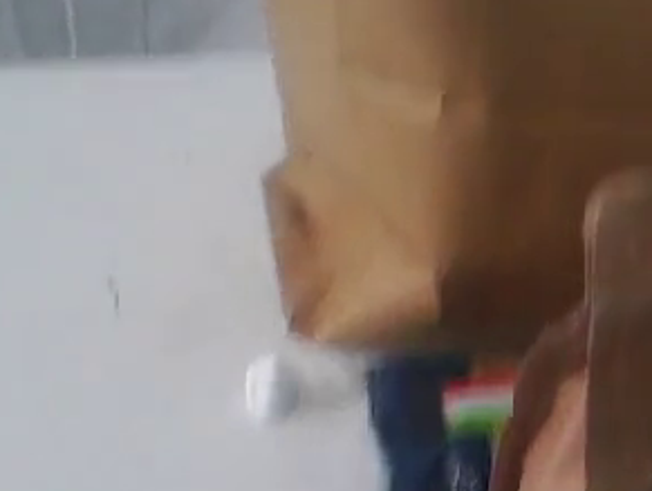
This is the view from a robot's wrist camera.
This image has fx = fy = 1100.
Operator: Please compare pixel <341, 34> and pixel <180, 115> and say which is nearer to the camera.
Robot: Pixel <341, 34>
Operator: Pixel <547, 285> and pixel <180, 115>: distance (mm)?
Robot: Roughly 294 mm
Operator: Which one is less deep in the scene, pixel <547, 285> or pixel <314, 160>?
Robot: Pixel <547, 285>
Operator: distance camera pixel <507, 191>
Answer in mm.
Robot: Roughly 394 mm
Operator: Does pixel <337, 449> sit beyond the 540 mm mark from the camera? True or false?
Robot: False
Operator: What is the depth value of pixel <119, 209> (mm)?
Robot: Roughly 552 mm
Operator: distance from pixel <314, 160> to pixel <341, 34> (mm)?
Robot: Roughly 90 mm
